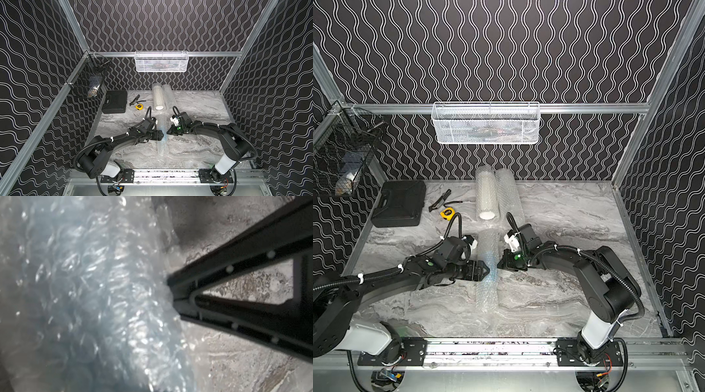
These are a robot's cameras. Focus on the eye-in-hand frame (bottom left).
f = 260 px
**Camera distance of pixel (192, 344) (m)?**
The depth is 0.206 metres.

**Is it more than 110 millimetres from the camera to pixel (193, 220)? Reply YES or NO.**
YES

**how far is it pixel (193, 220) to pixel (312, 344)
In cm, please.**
Around 10.8 centimetres.

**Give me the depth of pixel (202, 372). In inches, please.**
8.4 inches, roughly.

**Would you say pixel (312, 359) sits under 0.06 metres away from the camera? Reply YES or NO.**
NO

